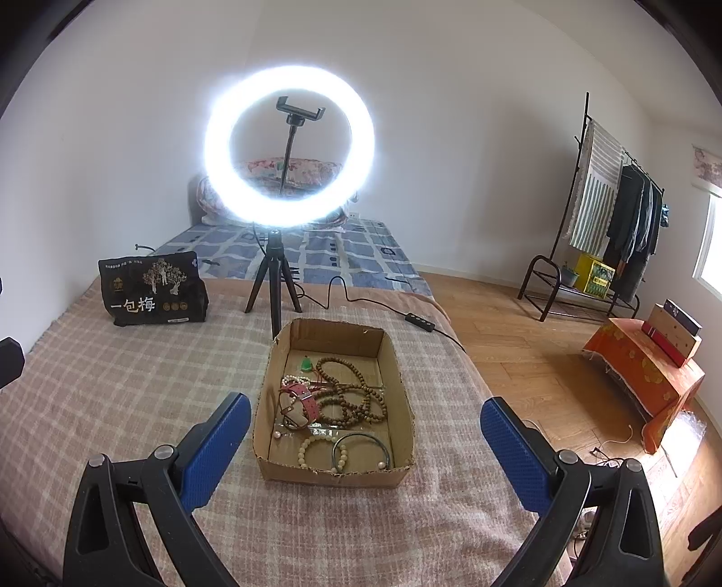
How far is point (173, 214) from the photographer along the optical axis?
93.2cm

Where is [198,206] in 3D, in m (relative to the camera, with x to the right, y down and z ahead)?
(-0.841, -0.546, 1.158)

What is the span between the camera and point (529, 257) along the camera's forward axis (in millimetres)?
1968

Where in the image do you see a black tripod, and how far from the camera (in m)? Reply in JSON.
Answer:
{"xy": [275, 280], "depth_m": 0.476}

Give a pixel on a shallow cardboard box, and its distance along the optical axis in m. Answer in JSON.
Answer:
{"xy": [393, 361], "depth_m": 0.415}

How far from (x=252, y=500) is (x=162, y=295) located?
0.42 m

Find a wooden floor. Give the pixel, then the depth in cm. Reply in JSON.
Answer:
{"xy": [542, 370], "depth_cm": 112.7}

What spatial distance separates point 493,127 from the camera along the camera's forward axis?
1427mm

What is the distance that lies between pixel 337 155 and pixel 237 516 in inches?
67.75

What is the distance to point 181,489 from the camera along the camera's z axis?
53 mm

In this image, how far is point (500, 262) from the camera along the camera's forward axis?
1982 mm

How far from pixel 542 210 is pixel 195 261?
90.29 inches

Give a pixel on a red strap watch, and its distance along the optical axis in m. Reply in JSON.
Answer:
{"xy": [300, 397], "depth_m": 0.316}

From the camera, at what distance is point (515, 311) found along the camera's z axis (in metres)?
1.66

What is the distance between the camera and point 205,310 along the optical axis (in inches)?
20.36

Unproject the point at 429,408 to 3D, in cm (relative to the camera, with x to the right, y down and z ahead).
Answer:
(10.4, 14.9, 41.0)

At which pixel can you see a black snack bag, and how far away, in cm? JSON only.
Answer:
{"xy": [156, 293], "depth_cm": 43.6}

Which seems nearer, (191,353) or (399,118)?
(191,353)

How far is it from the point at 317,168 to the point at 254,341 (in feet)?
3.05

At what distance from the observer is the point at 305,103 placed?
0.32 metres

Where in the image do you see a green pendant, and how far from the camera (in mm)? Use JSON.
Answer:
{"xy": [307, 363], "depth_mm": 438}

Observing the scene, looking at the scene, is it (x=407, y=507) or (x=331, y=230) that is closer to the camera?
(x=407, y=507)
